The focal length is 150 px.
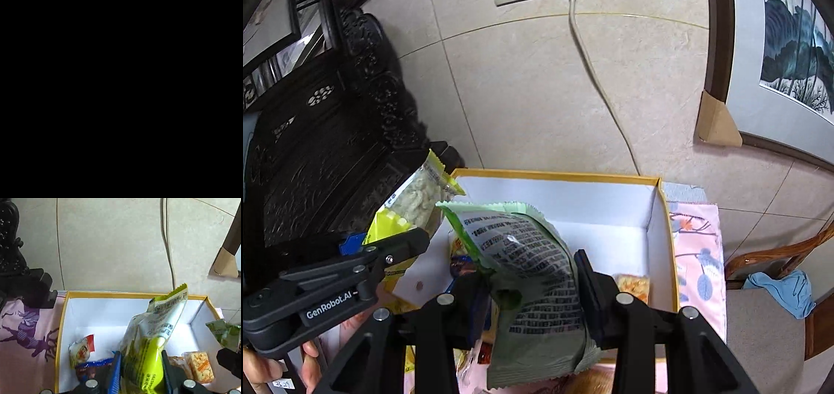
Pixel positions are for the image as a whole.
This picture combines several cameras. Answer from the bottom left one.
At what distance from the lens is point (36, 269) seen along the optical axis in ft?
1.167

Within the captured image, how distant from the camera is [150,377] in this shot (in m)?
0.079

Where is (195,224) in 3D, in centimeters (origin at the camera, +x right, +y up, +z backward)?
(19.1, 19.9, -34.7)

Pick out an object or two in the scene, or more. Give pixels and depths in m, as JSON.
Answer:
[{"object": "yellow box", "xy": [59, 337], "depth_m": 0.224}, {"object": "pink cloth", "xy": [14, 356], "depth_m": 0.288}, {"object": "yellow-green snack packet", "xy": [150, 354], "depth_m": 0.084}]

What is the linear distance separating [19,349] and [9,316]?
11.9 cm

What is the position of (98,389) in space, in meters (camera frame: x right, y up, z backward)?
(-0.013, -0.048, -0.069)

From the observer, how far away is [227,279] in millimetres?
477

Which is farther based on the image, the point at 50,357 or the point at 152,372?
the point at 50,357

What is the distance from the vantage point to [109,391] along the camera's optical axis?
6.8 centimetres

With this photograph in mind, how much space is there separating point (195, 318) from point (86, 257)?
1.128ft

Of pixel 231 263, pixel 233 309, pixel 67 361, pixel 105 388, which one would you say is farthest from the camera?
pixel 233 309

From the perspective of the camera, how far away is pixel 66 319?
0.272 metres

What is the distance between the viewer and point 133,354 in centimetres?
9.7

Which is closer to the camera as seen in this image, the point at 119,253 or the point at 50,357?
the point at 50,357

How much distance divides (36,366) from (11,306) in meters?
0.221

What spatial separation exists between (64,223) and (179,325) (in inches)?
16.12

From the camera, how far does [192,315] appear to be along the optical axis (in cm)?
37.7

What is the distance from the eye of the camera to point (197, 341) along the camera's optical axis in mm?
365
